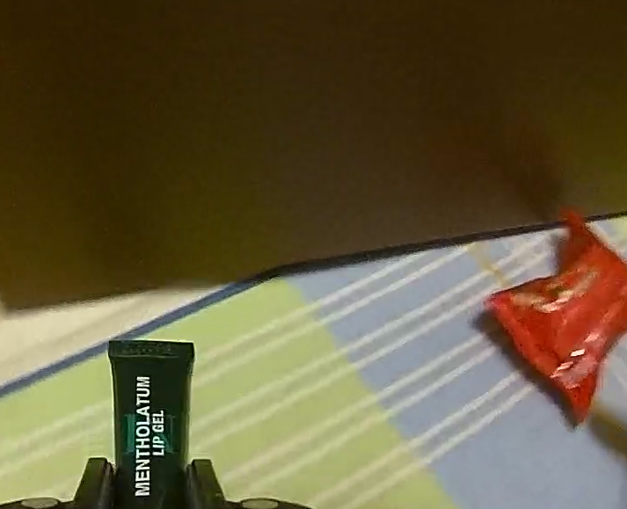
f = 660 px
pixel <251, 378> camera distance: 19 centimeters.
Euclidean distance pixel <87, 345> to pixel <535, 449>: 14 centimeters.
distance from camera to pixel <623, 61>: 18 centimeters.
